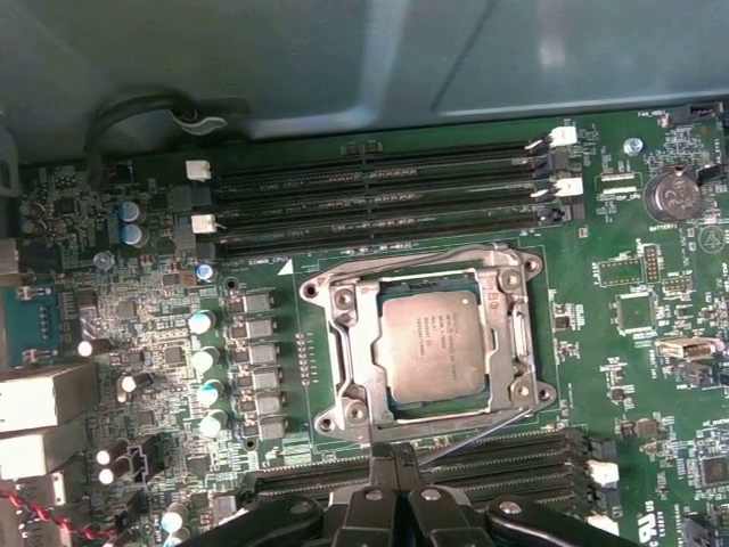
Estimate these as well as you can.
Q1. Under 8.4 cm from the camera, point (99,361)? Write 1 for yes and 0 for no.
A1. 0

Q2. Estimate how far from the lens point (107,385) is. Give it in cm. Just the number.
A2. 18.1

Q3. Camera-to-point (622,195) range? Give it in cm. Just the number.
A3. 19.6

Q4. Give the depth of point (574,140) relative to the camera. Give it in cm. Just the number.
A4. 17.6

